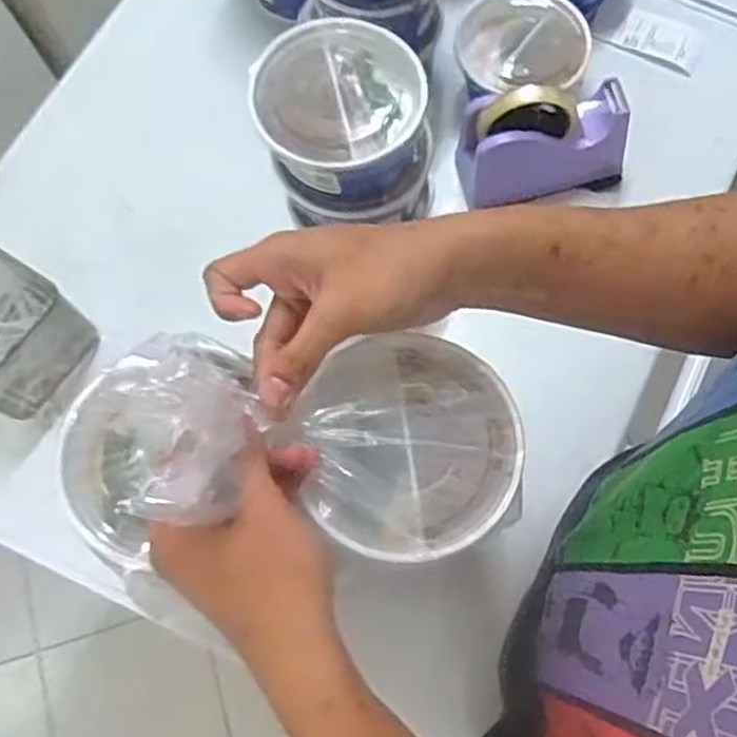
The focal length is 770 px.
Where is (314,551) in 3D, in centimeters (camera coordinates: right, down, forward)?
(-2.2, 8.8, 36.1)

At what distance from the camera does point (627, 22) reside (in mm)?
837

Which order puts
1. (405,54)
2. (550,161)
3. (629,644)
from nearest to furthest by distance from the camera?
1. (629,644)
2. (405,54)
3. (550,161)

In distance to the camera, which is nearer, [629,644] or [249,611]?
[629,644]

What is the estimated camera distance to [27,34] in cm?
146.2

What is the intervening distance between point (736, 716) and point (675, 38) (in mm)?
796

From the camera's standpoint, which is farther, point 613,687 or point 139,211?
point 139,211

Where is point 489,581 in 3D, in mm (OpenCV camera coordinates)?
(111, 191, 655)

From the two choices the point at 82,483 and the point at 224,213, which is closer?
the point at 82,483

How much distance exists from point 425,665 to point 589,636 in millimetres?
326

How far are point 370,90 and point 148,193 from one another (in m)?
0.332

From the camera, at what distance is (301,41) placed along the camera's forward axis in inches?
24.22

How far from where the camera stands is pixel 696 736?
0.225 m

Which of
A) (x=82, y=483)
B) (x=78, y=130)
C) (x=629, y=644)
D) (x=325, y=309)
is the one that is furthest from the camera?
(x=78, y=130)

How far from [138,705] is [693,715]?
1.429m

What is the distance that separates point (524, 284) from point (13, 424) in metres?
0.511

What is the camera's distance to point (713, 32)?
825mm

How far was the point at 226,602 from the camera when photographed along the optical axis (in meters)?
0.346

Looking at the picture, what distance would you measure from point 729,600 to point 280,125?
0.471 m

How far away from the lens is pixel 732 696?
0.219 metres

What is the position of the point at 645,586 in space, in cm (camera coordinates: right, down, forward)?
(11.8, 9.3, 30.2)

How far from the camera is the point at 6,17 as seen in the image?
4.691 ft

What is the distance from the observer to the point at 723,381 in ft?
0.981
